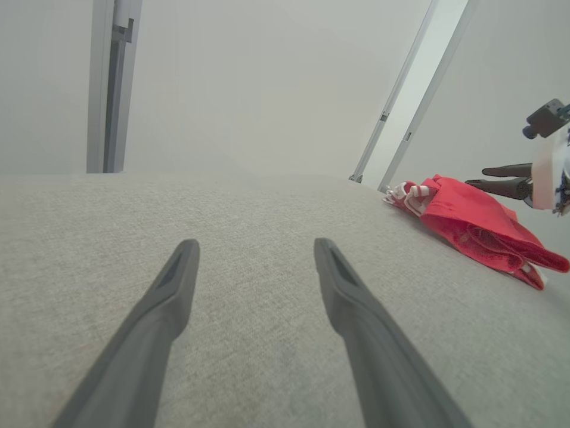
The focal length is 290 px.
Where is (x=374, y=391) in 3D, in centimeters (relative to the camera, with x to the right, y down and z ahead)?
(2.0, 3.9, 6.3)

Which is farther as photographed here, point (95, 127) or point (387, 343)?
point (95, 127)

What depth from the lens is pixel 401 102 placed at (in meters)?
1.098

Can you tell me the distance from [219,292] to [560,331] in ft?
0.937

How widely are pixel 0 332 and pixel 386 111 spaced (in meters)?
1.210

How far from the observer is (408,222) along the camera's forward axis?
0.382 meters

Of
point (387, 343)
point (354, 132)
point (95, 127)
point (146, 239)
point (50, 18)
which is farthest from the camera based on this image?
point (354, 132)

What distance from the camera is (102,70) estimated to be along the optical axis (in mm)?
431

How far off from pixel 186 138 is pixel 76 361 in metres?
0.571

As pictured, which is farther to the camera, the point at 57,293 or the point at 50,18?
the point at 50,18

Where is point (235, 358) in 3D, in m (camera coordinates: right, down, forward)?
(-0.019, 0.056, 0.109)

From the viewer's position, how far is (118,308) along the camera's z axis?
0.360 ft

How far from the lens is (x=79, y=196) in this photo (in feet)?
0.595

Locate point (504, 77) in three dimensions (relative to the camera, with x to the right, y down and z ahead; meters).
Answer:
(0.624, -0.389, 0.871)

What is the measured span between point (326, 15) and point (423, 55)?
0.512 meters

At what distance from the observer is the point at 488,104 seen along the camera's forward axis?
2.950 ft

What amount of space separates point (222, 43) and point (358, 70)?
49.3cm

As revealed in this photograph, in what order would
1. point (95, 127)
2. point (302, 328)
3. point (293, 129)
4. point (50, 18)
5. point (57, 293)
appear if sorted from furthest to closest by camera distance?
point (293, 129), point (95, 127), point (50, 18), point (302, 328), point (57, 293)

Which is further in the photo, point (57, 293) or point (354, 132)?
point (354, 132)

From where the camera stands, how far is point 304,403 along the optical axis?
0.103 m

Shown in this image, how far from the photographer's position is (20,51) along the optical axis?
1.125 ft

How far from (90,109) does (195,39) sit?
22.3 centimetres

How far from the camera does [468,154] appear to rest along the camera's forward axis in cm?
93.2
